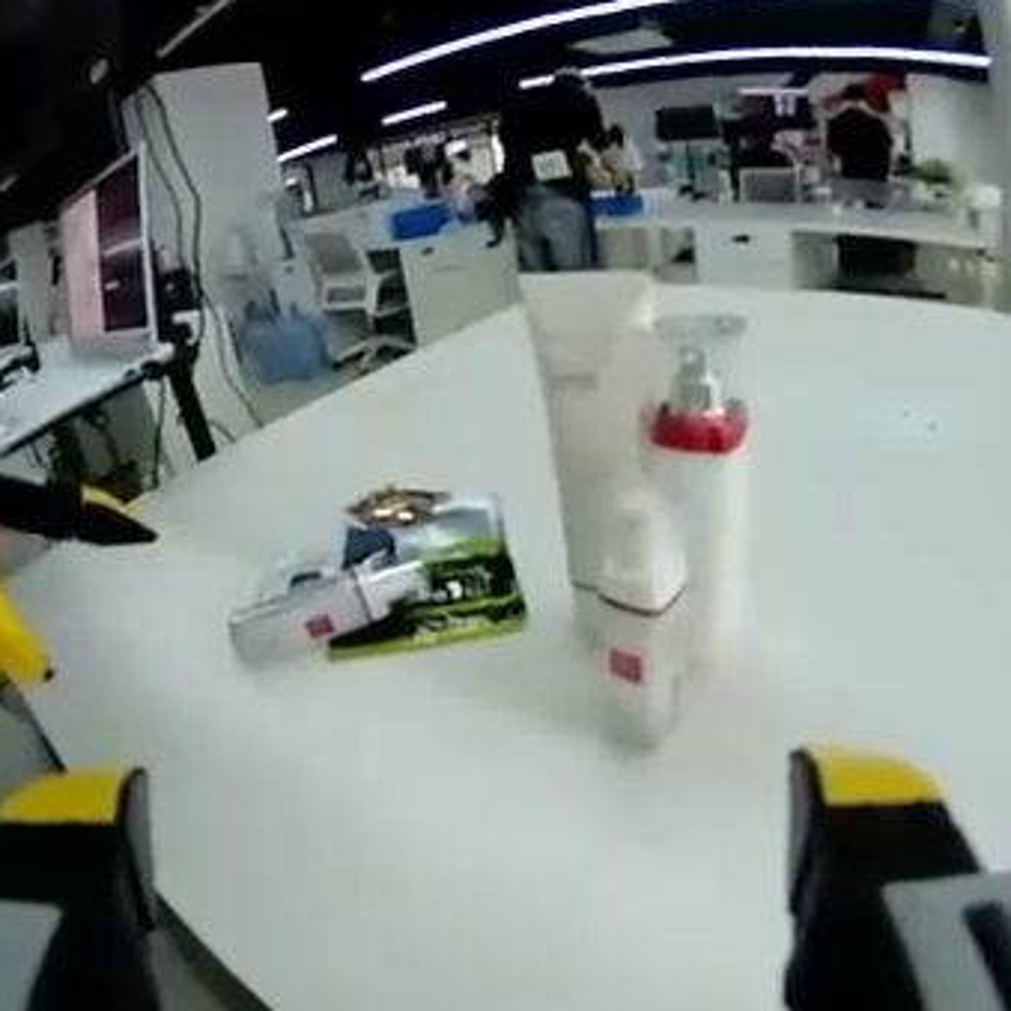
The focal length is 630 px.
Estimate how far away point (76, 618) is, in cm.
42.0
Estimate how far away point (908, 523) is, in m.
0.343
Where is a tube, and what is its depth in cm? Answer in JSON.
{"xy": [589, 320], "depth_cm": 24.9}
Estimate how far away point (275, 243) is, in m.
3.727
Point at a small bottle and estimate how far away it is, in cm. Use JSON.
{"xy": [642, 559], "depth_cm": 21.1}
